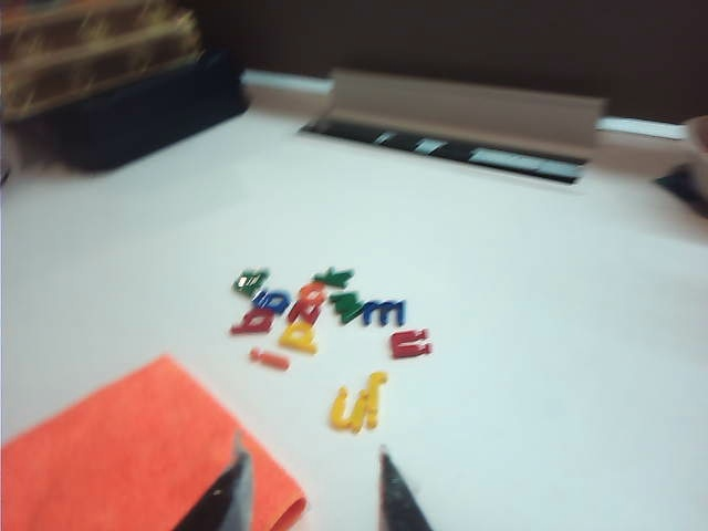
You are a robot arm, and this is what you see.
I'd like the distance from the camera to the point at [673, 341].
Around 351 millimeters.
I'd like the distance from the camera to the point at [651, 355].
Around 343 millimeters.
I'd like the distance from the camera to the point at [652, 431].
Around 300 millimeters.
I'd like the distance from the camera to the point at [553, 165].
Around 557 millimeters.
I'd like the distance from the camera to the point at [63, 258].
Around 510 millimeters.
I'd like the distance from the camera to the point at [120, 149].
Around 647 millimeters.
